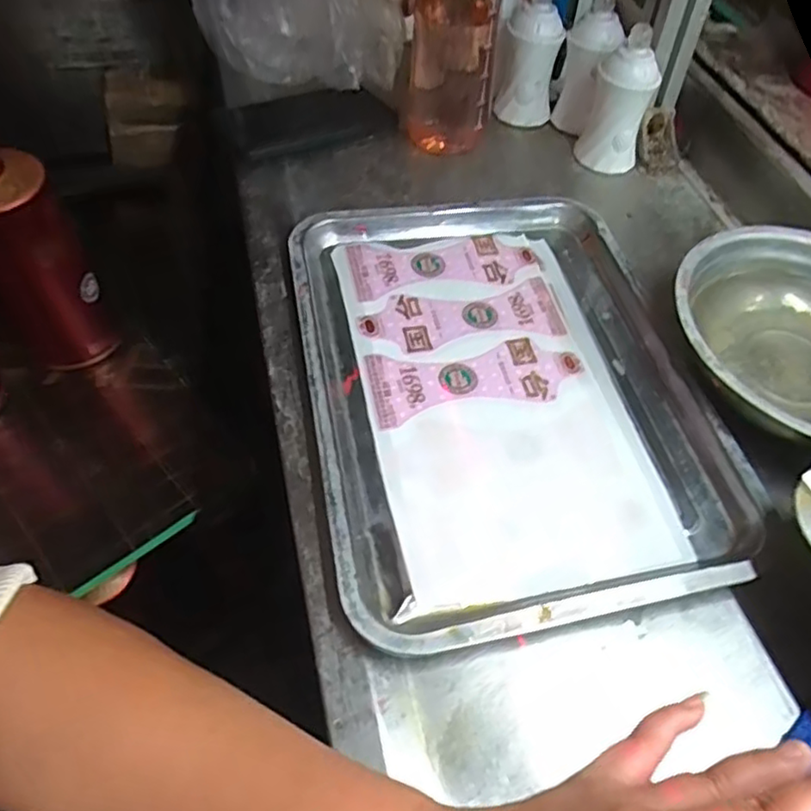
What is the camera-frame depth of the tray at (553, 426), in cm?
44.0
